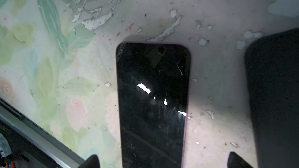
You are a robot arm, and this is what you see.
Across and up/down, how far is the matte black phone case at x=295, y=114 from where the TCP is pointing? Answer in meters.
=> The offset is 0.114 meters right and 0.017 meters up.
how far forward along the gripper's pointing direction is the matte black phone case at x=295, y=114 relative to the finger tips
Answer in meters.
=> I'd say 0.026 meters.
